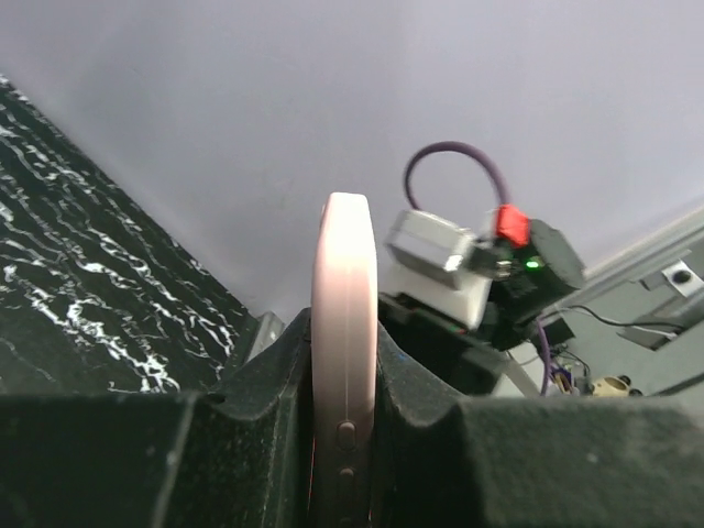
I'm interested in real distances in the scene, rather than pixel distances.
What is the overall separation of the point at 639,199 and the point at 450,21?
430mm

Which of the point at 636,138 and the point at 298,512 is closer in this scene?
the point at 298,512

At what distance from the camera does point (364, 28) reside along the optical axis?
57.9 cm

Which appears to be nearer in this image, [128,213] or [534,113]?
[534,113]

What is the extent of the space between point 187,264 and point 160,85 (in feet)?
0.933

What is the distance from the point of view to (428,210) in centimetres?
71.9

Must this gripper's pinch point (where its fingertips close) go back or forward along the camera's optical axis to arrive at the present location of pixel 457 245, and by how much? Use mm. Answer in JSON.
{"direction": "forward", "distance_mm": 76}

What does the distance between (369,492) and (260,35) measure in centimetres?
64.5

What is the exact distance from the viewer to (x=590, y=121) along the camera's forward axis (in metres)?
0.634

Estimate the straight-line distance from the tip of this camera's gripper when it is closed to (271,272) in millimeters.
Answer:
663

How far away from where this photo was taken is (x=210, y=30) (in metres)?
0.605

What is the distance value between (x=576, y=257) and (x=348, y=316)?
0.266m

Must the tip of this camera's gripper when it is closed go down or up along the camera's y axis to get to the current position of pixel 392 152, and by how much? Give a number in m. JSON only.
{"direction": "up", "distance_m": 0.196}

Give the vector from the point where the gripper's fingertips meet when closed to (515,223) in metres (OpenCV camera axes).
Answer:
(0.112, -0.046, 0.128)

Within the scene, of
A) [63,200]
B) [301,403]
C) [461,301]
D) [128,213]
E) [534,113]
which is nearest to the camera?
[301,403]

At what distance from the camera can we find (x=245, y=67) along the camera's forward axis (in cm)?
62.1

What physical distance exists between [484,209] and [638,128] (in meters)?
0.249

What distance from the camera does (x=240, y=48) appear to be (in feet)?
2.002

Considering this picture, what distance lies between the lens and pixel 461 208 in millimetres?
715

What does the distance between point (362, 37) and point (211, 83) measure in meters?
0.231

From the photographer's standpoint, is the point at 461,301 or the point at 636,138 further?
the point at 636,138

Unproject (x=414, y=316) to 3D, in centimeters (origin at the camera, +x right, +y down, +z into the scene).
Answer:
(4.2, 2.9, 25.8)

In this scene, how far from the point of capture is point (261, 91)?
0.635 m

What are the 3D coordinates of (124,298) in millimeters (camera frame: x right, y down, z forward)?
(-297, 42, 580)

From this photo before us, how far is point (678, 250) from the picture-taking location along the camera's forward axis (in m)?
0.709

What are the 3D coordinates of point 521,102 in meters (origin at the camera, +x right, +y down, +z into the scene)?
(0.258, -0.239, 0.621)

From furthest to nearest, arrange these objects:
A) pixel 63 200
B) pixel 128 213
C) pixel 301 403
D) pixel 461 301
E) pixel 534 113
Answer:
pixel 128 213, pixel 534 113, pixel 63 200, pixel 461 301, pixel 301 403
